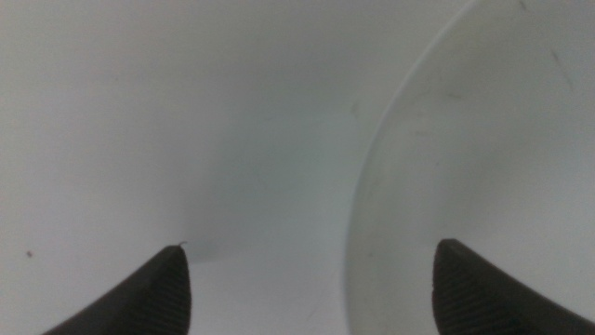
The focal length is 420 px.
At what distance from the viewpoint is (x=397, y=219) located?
136 millimetres

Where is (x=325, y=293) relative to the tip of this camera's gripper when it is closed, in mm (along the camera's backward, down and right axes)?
(-19, 10, 5)

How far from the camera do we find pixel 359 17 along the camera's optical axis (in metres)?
0.126

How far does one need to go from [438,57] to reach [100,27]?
99 mm

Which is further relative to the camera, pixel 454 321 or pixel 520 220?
pixel 520 220

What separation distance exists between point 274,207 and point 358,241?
2.9cm

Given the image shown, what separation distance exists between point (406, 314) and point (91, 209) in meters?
0.107

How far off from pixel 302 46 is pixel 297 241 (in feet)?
0.200

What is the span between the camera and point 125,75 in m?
0.124

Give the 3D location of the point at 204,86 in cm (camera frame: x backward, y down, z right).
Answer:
(-12.6, -2.4, -2.8)

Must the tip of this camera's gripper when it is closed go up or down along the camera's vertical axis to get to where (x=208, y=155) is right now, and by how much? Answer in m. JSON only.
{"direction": "up", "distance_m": 0.035}

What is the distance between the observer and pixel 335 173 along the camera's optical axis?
0.436 feet

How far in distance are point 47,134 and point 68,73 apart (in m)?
0.019

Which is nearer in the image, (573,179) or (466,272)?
(466,272)

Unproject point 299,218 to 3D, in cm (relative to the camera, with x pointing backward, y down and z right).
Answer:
(-13.4, 1.6, 0.1)

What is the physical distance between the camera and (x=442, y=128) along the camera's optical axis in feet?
0.435

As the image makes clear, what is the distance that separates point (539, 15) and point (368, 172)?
0.231ft

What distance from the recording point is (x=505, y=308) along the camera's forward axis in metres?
0.082

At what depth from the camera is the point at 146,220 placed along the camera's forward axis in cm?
13.1

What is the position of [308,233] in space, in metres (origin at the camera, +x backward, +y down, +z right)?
(-0.135, 0.021, 0.004)

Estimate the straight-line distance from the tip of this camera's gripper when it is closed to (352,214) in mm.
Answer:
26

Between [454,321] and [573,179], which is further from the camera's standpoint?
[573,179]

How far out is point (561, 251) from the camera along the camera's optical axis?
14.2 cm

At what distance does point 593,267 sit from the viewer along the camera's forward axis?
5.68 inches

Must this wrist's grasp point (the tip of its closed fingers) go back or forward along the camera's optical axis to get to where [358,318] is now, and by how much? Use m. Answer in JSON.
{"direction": "forward", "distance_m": 0.021}
